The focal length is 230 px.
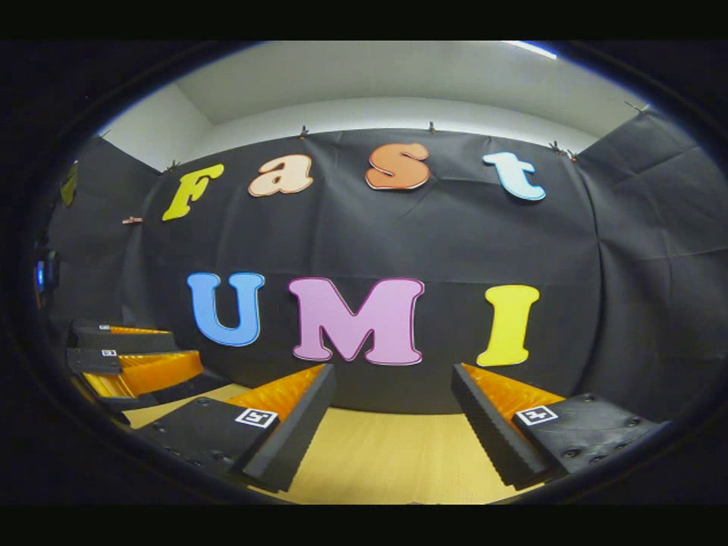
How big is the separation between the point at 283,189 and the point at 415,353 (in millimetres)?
730

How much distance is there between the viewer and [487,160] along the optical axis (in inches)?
22.77

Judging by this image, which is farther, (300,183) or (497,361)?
(300,183)

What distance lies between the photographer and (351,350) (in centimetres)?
60.5

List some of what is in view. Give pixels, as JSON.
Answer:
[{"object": "pale ceiling", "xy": [388, 76]}]

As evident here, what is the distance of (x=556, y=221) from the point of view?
508mm

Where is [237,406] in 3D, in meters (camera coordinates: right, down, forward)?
(-0.060, 0.065, 0.072)

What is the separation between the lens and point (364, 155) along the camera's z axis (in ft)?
2.211

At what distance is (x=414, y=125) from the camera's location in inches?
29.17

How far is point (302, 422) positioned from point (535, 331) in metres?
0.675

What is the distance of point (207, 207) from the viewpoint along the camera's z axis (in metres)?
0.682

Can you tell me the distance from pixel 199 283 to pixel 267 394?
0.796 m

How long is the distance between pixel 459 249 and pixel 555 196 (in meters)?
0.457

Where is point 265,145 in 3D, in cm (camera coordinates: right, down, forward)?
(-44.7, -63.7, 75.7)

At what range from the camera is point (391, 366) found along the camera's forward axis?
592 millimetres

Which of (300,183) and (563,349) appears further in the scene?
(300,183)

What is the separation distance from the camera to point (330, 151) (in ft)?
2.328
